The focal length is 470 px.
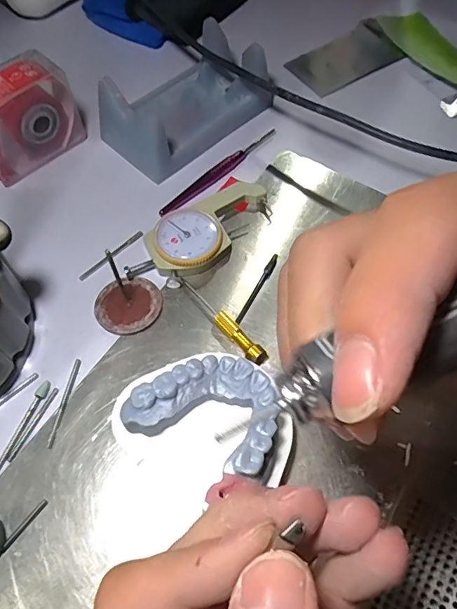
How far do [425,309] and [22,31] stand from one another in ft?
1.428

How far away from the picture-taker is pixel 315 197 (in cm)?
28.5

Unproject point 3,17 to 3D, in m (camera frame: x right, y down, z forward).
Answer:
(-0.187, -0.238, 0.388)

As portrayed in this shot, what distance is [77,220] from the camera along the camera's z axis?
0.278m

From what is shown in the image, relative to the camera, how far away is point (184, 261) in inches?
9.86

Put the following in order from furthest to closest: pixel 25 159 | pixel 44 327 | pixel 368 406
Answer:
pixel 25 159
pixel 44 327
pixel 368 406

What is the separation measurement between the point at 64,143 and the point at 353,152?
189 millimetres

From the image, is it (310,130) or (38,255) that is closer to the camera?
(38,255)

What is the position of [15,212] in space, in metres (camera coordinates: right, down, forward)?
(-0.127, -0.055, 0.278)

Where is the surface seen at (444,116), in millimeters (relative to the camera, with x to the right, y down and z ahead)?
(149, -130, 325)

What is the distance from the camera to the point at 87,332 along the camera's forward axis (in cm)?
24.2

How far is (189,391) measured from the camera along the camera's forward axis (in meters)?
0.200

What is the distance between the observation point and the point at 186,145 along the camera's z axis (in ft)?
0.982

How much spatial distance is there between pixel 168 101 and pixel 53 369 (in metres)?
0.198

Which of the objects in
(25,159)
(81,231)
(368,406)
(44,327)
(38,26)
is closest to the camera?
(368,406)

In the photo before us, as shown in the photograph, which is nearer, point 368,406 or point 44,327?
point 368,406

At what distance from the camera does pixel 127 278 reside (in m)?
0.255

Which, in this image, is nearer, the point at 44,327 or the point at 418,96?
the point at 44,327

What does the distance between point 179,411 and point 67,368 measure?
0.068m

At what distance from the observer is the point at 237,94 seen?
0.318 metres

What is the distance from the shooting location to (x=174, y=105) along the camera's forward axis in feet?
1.044

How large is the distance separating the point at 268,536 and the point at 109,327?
15.5 cm

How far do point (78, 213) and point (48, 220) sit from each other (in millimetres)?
18
